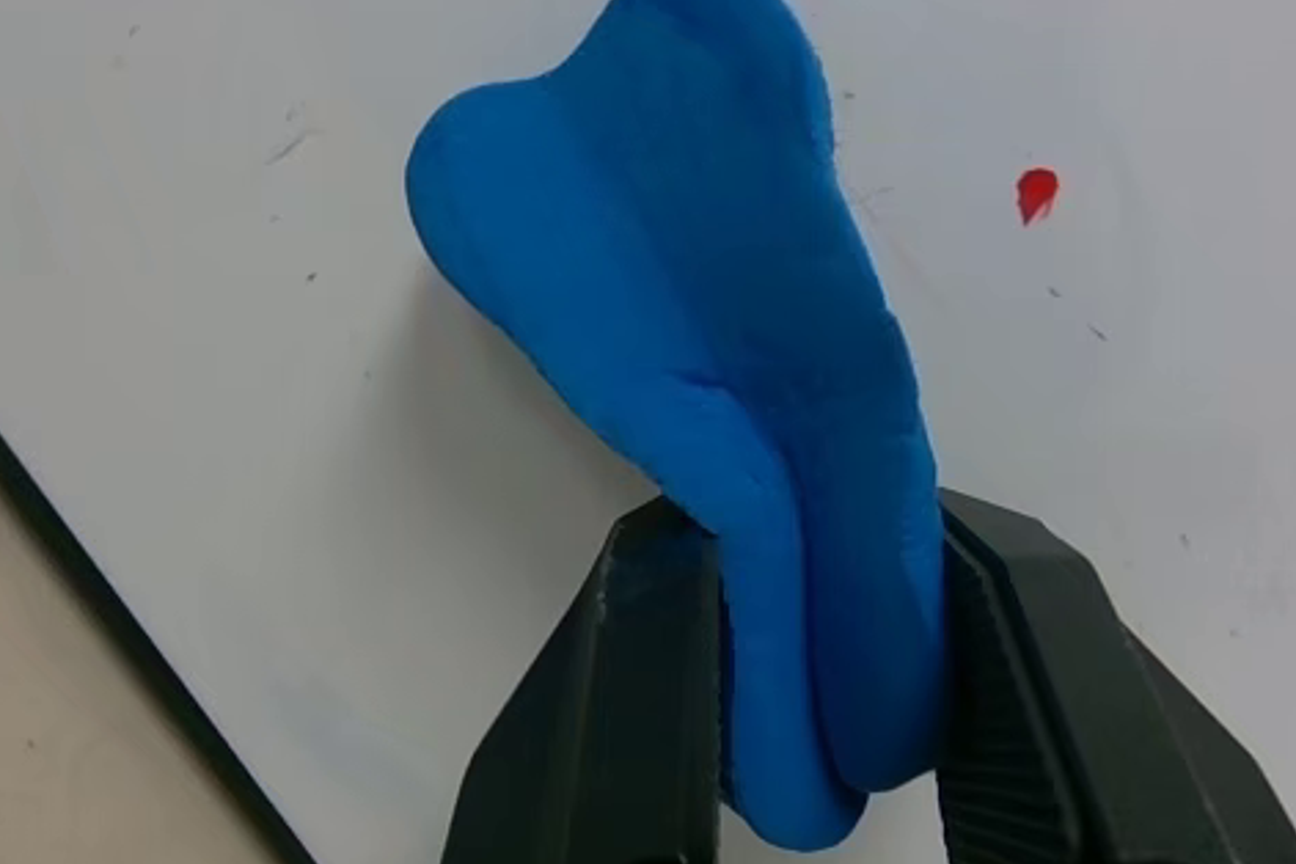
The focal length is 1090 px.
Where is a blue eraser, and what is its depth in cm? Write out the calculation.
Pixel: (636, 207)
Edges: (569, 58), (940, 730)
Span in the image = √((940 − 569)² + (730 − 58)²) = 768 px
Real span ≈ 6.6 cm
Depth = focal length × real span / span in the image = 1090 × 6.6 / 768 = 9.4 cm
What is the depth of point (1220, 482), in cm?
12.2
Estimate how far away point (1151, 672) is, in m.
0.069
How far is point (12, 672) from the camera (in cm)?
11.8
